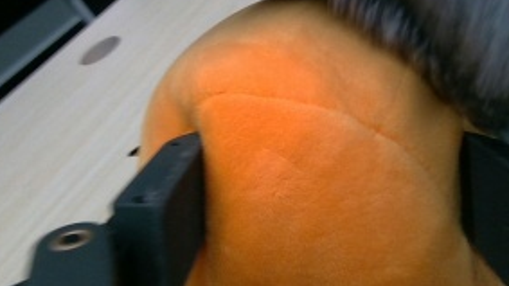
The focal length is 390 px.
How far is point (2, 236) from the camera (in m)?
0.268
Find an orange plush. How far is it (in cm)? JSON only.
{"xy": [339, 263], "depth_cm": 7.7}
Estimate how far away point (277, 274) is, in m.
0.079
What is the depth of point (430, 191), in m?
0.086
